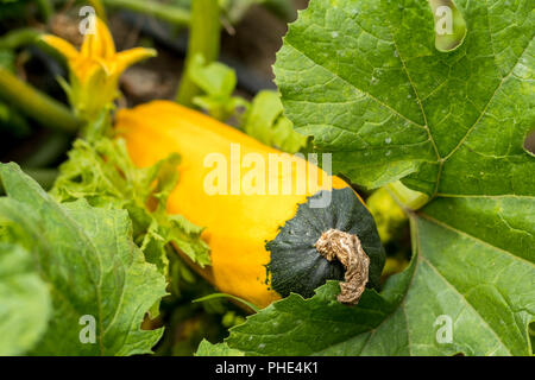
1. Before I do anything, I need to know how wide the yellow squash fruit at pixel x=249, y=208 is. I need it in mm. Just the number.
93
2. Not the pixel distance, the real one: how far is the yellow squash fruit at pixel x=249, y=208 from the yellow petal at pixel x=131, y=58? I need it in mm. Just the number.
157
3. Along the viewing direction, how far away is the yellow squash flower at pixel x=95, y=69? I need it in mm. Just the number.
654
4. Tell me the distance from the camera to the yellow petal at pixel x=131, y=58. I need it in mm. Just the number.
665
